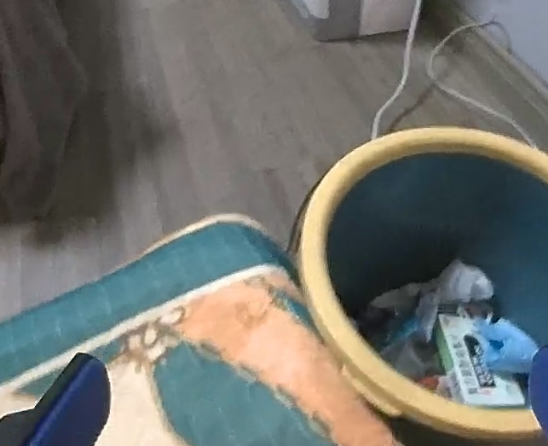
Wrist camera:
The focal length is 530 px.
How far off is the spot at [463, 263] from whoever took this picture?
Around 50.0 centimetres.
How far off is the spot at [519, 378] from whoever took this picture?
Around 45.2 centimetres.
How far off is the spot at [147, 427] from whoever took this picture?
Around 30.3 centimetres.
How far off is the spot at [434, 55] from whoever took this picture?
Around 96.8 centimetres.
